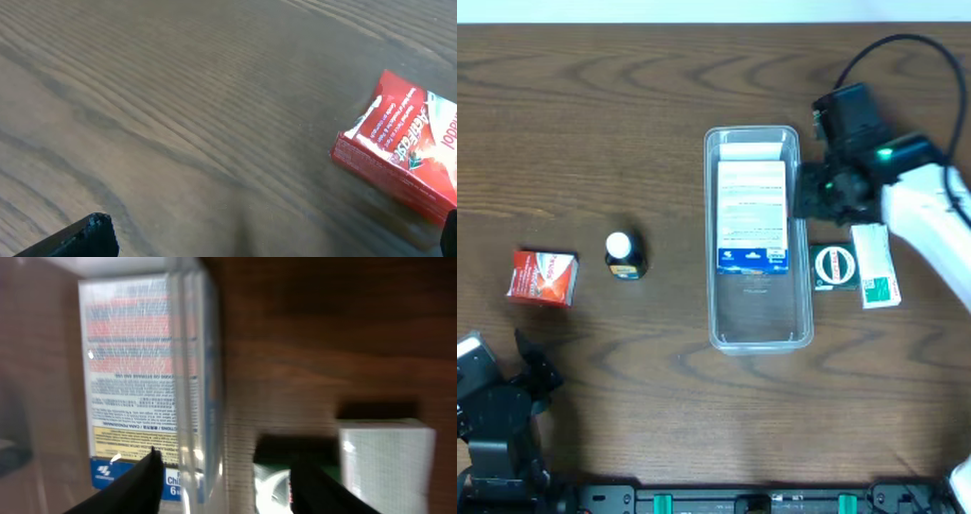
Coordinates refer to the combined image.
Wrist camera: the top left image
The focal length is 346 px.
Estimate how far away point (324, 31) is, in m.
0.316
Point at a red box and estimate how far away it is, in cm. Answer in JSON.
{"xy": [419, 152], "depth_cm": 20.1}
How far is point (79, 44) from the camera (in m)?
0.305
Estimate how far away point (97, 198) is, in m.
0.219
